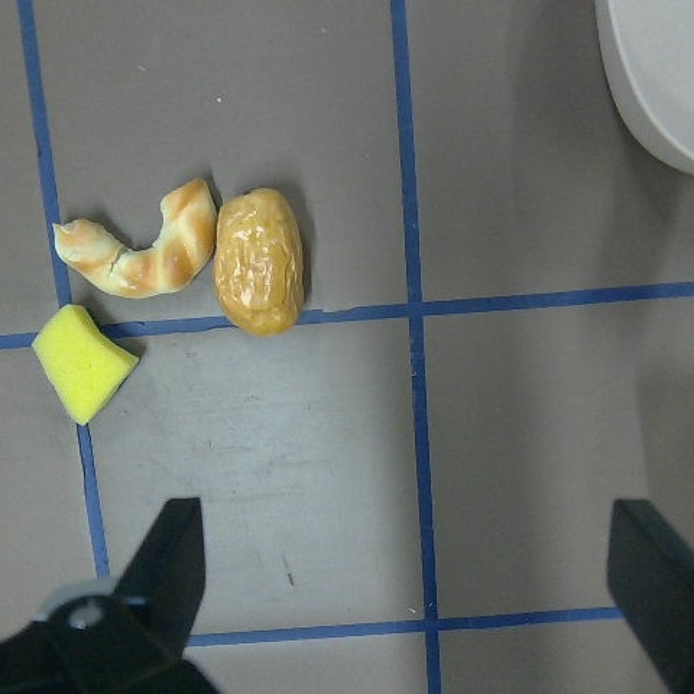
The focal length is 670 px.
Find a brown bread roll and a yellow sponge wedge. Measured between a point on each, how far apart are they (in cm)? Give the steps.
Brown bread roll: pixel (259, 260), depth ≈ 39.6 cm
Yellow sponge wedge: pixel (86, 362), depth ≈ 43.0 cm
Offset in the image plane ≈ 13.1 cm
Depth offset = 43.0 − 39.6 = 3.4 cm
Distance = √(offset in the image plane² + depth offset²) = √(13.1² + 3.4²) = 13.5 cm
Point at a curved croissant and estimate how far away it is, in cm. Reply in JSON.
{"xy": [149, 272], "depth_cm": 42.0}
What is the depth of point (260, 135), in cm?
43.6
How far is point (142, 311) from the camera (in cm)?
45.3
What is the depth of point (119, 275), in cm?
42.0
